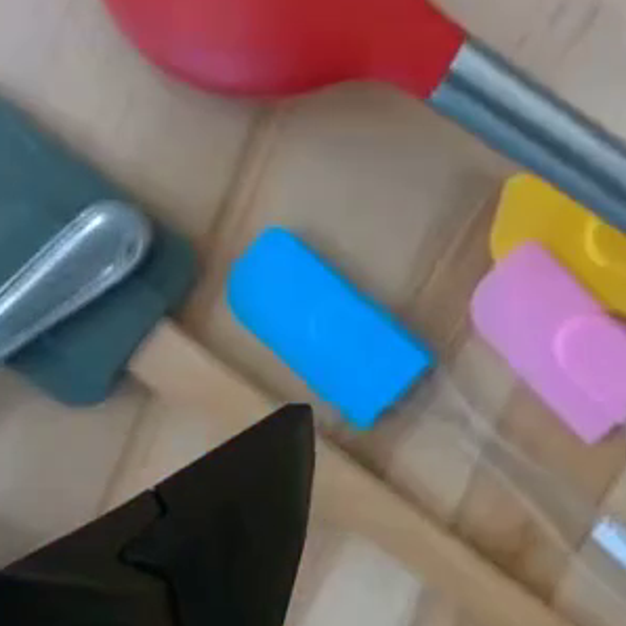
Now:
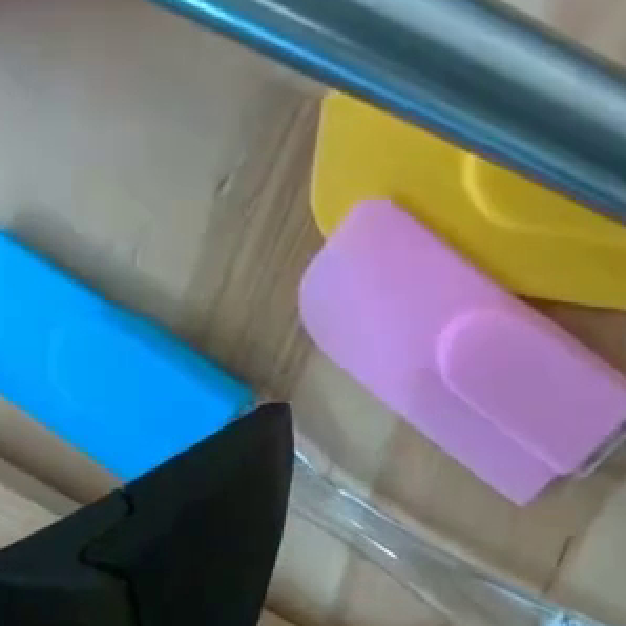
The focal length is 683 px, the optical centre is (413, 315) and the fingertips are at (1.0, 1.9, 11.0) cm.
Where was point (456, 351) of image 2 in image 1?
[567, 341]
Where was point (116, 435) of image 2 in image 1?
[337, 369]
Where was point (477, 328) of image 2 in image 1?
[581, 327]
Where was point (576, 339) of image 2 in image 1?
out of view
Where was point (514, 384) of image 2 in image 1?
[598, 362]
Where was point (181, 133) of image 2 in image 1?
[413, 192]
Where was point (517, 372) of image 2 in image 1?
[601, 355]
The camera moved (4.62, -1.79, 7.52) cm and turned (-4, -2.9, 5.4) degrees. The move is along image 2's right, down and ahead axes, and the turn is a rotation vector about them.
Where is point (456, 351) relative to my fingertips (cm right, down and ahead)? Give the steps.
Match in image 1: (567, 341)
Lens distortion: small
With the camera's turn undone = (567, 341) rotated by (4, 2.9, -5.4) degrees = (603, 277)
Disparity in x = 603 − 456 = 147 px
Pixels from centre = 603 − 413 = 190 px
Depth = (focal length × move right − pixels from centre × move ahead) ÷ disparity = (683 × 4.62 − 190 × 7.52) ÷ 147 = (3155.46 − 1428.8) ÷ 147 = 1726.66 ÷ 147 = 11.7 cm
Right of the camera = (x − centre x) × depth ÷ focal length = (456 − 413) × 11.7 ÷ 683 = 0.7 cm
Down from the camera = (y − centre y) × depth ÷ focal length = (351 − 315) × 11.7 ÷ 683 = 0.6 cm
Offset = (right, down, depth) − fingertips = (0.7, 0.6, 11.7) − (1.0, 1.9, 11.0) = (-0.3, -1.3, 0.7) cm
Would the fingertips close on that exact spot? maybe
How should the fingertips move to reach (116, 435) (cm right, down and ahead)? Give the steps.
Match in image 1: (337, 369)
Lens distortion: small
With the camera's turn undone = (337, 369) rotated by (4, 2.9, -5.4) degrees = (375, 326)
Disparity in x = 375 − 116 = 259 px
Pixels from centre = 375 − 413 = -38 px
Depth = (focal length × move right − pixels from centre × move ahead) ÷ disparity = (683 × 4.62 − (-38) × 7.52) ÷ 259 = (3155.46 − (-285.76)) ÷ 259 = 3441.22 ÷ 259 = 13.3 cm
Right of the camera = (x − centre x) × depth ÷ focal length = (116 − 413) × 13.3 ÷ 683 = -5.8 cm
Down from the camera = (y − centre y) × depth ÷ focal length = (435 − 315) × 13.3 ÷ 683 = 2.3 cm
Offset = (right, down, depth) − fingertips = (-5.8, 2.3, 13.3) − (1.0, 1.9, 11.0) = (-6.8, 0.4, 2.3) cm
Would the fingertips close on that exact spot? no
